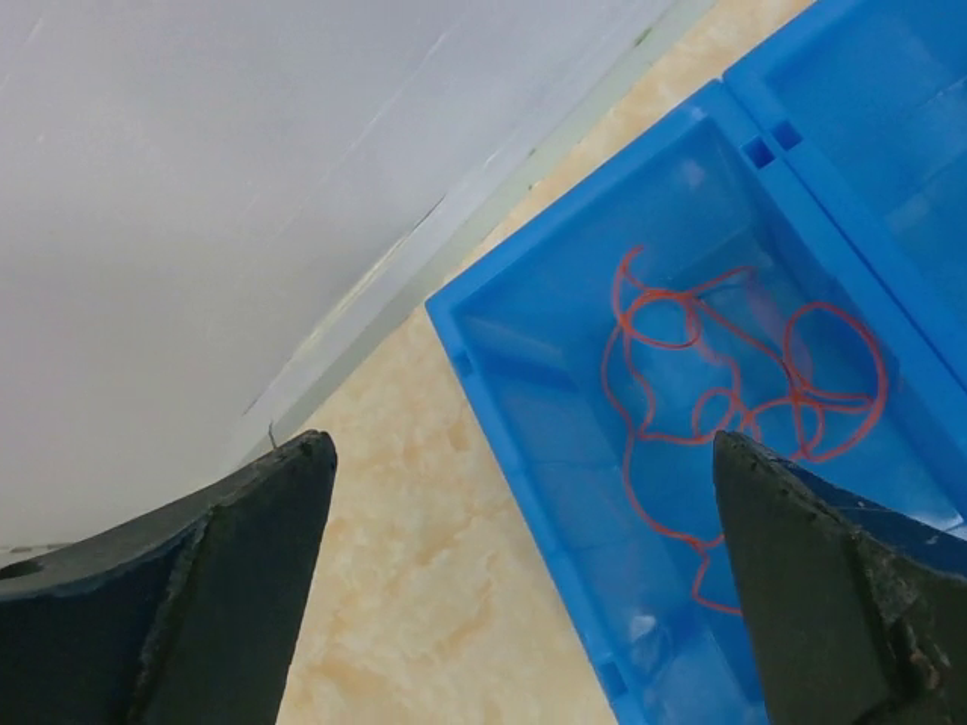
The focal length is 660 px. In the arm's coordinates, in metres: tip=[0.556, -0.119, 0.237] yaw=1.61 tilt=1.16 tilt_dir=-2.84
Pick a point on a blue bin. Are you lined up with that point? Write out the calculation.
Blue bin: at (957, 109)
Spot straight below the gripper: (733, 482)
Gap right in the image ≈ 0.115 m
Gap up in the image ≈ 0.168 m
Image right, in the arm's axes = (cos(yaw), sin(yaw)) = (cos(1.61), sin(1.61)) = (-0.039, 0.999)
Image up, in the arm's axes = (-sin(yaw), cos(yaw)) = (-0.999, -0.039)
Move = gap right · image right + gap up · image up = 0.115 · (-0.039, 0.999) + 0.168 · (-0.999, -0.039) = (-0.172, 0.108) m
New position = tip + move = (0.556, -0.119) + (-0.172, 0.108) = (0.384, -0.011) m
Length of the move = √((-0.172)² + 0.108²) = 0.203 m
Lined up (within 0.02 m)? 0.203 ≥ 0.02, so no
